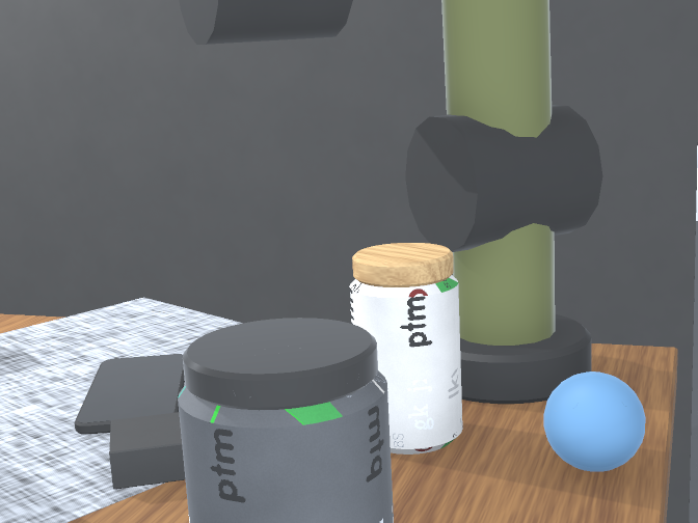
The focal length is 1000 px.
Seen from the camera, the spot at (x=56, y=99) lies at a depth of 125.4 centimeters.
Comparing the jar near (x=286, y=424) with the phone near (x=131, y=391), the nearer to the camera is the jar.
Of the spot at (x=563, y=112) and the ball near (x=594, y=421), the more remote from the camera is the spot at (x=563, y=112).
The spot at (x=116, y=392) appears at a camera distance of 72.7 centimeters.
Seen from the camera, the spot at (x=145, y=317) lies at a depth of 95.9 centimeters.
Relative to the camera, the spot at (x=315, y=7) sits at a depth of 70.9 centimeters.
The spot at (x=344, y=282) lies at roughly 118.2 centimeters from the camera.
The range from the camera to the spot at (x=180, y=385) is 73.7 centimeters.
